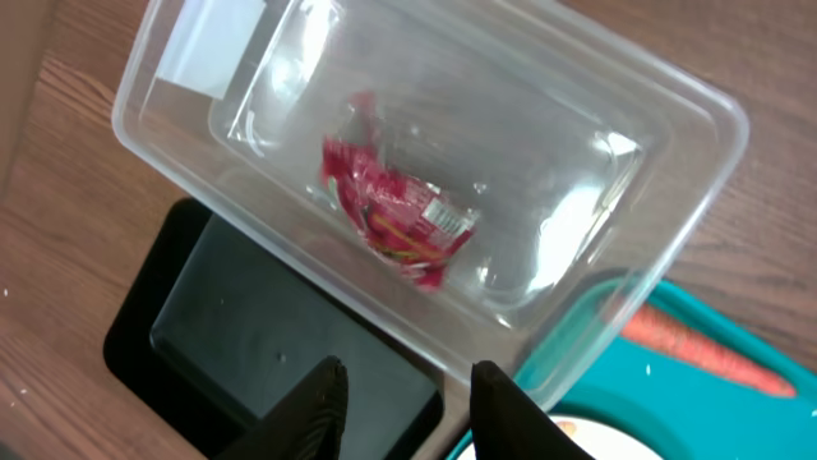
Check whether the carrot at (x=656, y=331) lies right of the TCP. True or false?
true
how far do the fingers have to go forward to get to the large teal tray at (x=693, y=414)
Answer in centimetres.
about 13.5 cm
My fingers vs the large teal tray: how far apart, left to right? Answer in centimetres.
20.3 cm right
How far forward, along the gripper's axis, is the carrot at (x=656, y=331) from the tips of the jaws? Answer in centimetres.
about 14.5 cm
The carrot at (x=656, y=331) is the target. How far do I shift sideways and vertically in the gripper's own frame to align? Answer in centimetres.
16.4 cm right, 10.7 cm down
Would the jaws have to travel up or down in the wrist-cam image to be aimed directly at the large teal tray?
down
